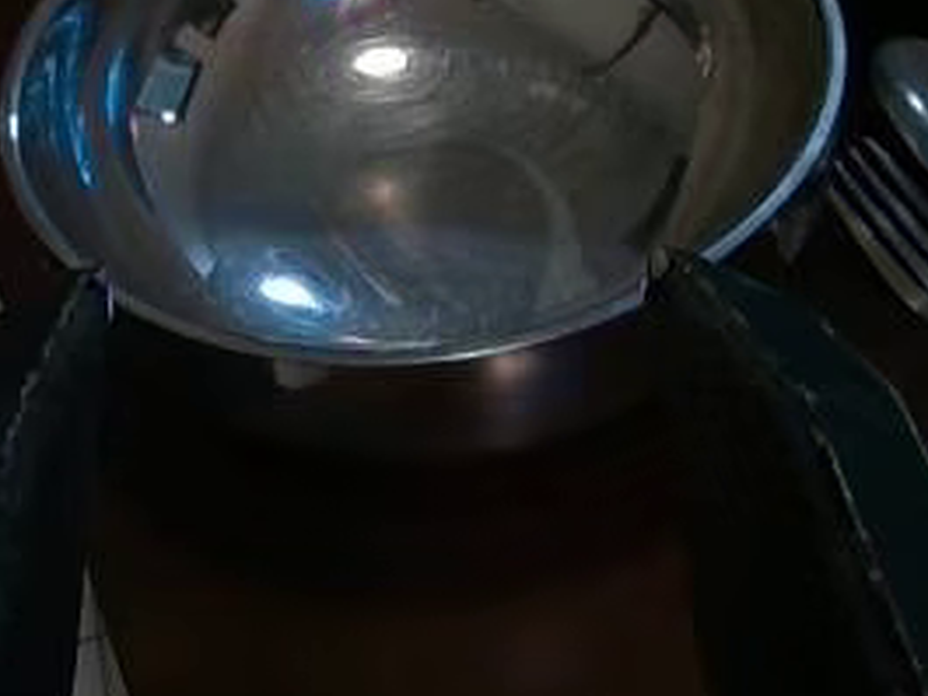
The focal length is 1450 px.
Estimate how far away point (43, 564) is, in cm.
8.0
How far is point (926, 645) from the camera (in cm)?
6.9
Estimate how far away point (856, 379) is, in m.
0.086
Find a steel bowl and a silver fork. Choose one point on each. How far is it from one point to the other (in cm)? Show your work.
Steel bowl: at (379, 99), depth: about 36.7 cm
Silver fork: at (926, 257), depth: about 32.5 cm
Gap across the image: about 12.5 cm
Depth gap = 36.7 - 32.5 = 4.2 cm
Straight-line distance = sqrt(gap across the image^2 + depth gap^2) = sqrt(12.5^2 + 4.2^2) = 13.2 cm
